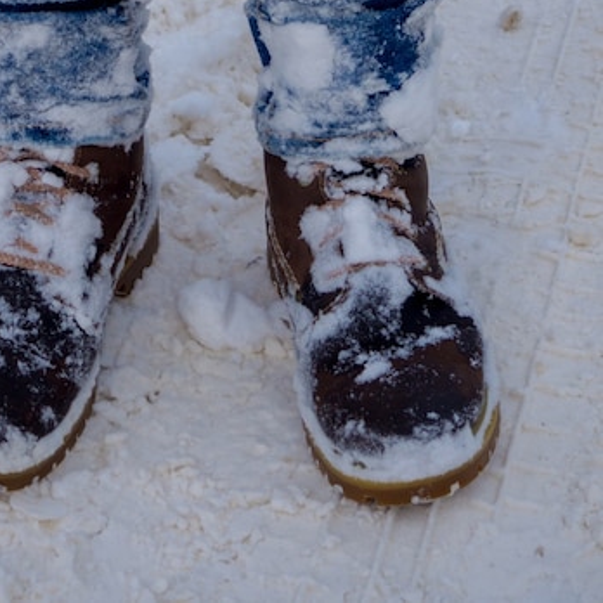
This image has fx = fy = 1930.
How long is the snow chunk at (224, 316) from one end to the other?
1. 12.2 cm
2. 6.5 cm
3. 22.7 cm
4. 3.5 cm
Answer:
2. 6.5 cm
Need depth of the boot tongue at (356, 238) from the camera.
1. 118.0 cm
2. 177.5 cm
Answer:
1. 118.0 cm
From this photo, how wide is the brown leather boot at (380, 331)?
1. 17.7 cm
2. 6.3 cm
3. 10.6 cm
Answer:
3. 10.6 cm
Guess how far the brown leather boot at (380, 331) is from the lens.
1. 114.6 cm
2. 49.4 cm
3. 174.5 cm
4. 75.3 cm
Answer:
1. 114.6 cm
